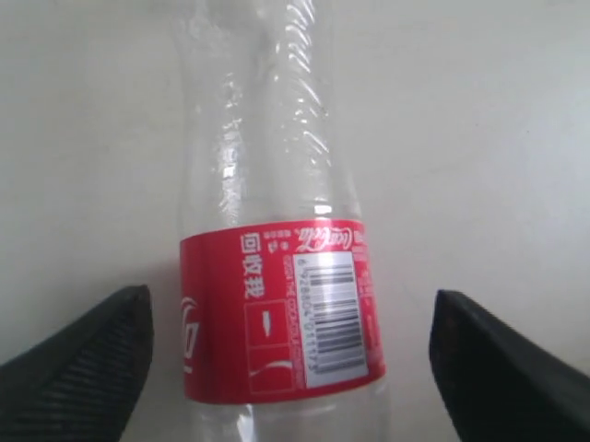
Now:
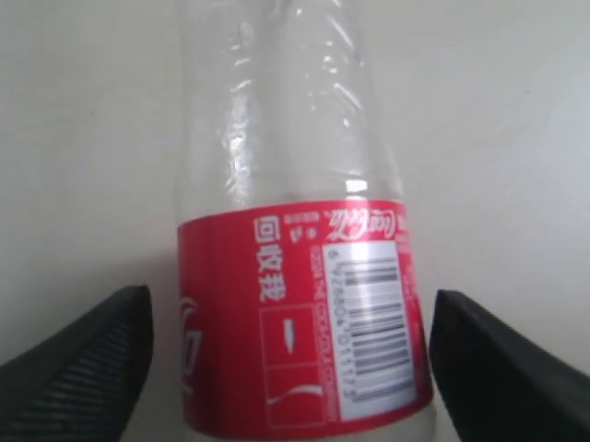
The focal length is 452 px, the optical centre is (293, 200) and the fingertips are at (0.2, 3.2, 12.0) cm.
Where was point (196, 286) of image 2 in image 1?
[195, 288]
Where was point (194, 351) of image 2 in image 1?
[192, 338]
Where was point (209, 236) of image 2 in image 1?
[205, 248]
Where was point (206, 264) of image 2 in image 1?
[204, 270]
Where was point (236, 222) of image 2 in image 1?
[226, 237]
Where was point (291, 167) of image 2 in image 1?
[273, 193]
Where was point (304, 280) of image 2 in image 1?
[279, 282]
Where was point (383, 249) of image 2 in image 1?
[341, 257]
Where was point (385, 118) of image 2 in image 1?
[348, 156]
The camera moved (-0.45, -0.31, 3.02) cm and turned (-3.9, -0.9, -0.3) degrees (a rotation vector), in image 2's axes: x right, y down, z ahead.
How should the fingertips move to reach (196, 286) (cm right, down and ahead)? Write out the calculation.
Same point in image 1: (195, 288)
Lens distortion: small
With the camera's turn undone = (195, 288) rotated by (3.9, 0.9, 0.3) degrees = (203, 256)
Shift in y = 256 − 286 = -30 px
Pixels from centre = 256 − 200 = 56 px
Depth = (focal length × move down − pixels from centre × move ahead) / shift = (452 × (-0.31) − 56 × 3.02) / (-30) = (-140.12 − 169.12) / (-30) = -309.24 / (-30) = 10.3 cm
Right of the camera = (x − centre x) × depth / focal length = (196 − 293) × 10.3 / 452 = -2.2 cm
Down from the camera = (y − centre y) × depth / focal length = (286 − 200) × 10.3 / 452 = 2.0 cm
From the fingertips = (right, down, depth) − fingertips = (-2.2, 2.0, 10.3) − (0.2, 3.2, 12.0) = (-2.4, -1.2, -1.7) cm
If I closed now, would that point be between the fingertips? maybe
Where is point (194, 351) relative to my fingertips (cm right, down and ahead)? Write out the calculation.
Same point in image 1: (192, 338)
Lens distortion: small
With the camera's turn undone = (192, 338) rotated by (3.9, 0.9, 0.3) degrees = (201, 304)
Shift in y = 304 − 351 = -47 px
Pixels from centre = 304 − 200 = 104 px
Depth = (focal length × move down − pixels from centre × move ahead) / shift = (452 × (-0.31) − 104 × 3.02) / (-47) = (-140.12 − 314.08) / (-47) = -454.2 / (-47) = 9.7 cm
Right of the camera = (x − centre x) × depth / focal length = (194 − 293) × 9.7 / 452 = -2.1 cm
Down from the camera = (y − centre y) × depth / focal length = (351 − 200) × 9.7 / 452 = 3.2 cm
From the fingertips = (right, down, depth) − fingertips = (-2.1, 3.2, 9.7) − (0.2, 3.2, 12.0) = (-2.3, 0.0, -2.3) cm
If I closed now, would that point be between the fingertips? maybe
